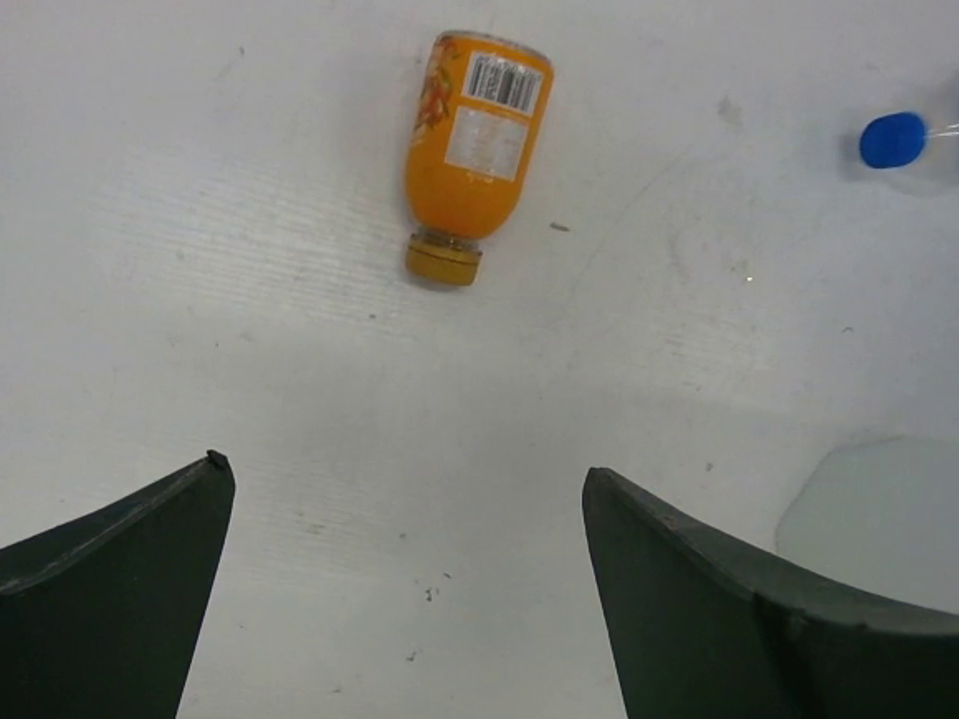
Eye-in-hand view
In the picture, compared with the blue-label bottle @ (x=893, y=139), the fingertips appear lower.
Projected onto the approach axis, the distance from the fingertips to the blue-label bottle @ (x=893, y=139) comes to 27.7 centimeters.
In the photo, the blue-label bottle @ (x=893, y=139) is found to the right of the gripper.
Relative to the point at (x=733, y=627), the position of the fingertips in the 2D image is higher.
